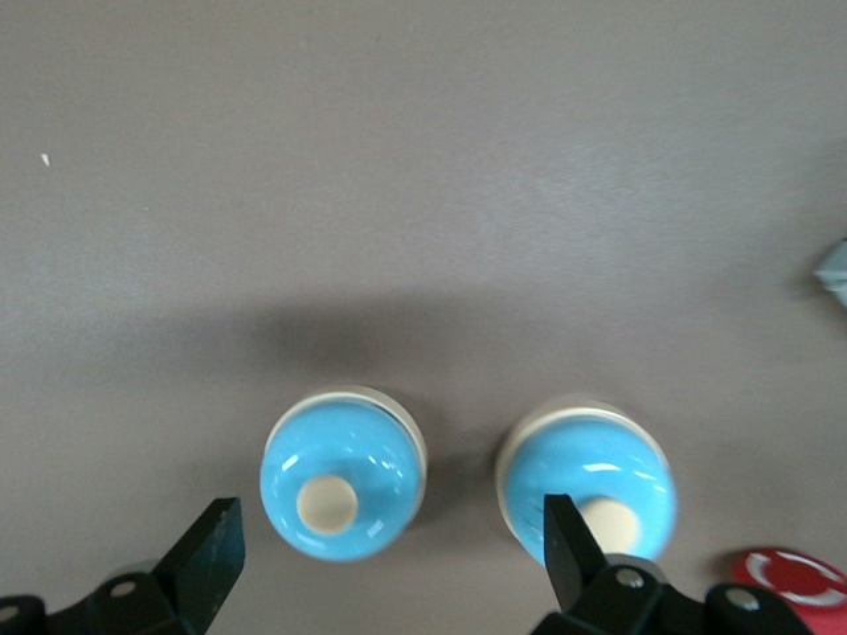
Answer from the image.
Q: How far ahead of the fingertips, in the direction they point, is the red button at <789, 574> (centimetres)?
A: Something like 1.7 centimetres.
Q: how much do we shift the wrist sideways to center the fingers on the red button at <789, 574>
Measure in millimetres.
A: Something like 144 millimetres right.
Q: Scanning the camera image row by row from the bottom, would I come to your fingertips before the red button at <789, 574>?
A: No.
